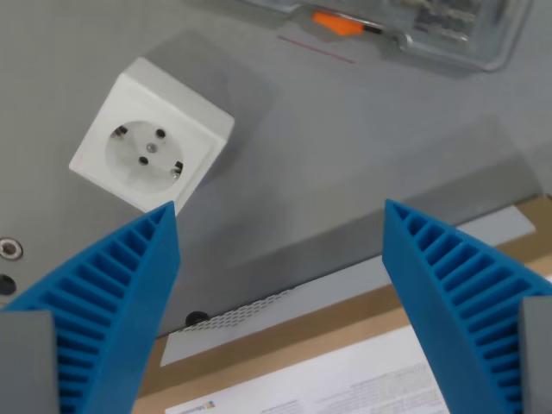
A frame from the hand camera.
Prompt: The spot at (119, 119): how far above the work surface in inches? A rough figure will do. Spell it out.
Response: Two inches.

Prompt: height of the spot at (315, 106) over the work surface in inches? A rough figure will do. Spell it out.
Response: Zero inches.

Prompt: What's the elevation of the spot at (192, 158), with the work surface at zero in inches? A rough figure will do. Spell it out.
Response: Two inches.

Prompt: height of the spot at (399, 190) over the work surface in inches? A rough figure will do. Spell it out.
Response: Zero inches.

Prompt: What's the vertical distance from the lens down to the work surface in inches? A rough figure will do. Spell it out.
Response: Twelve inches.

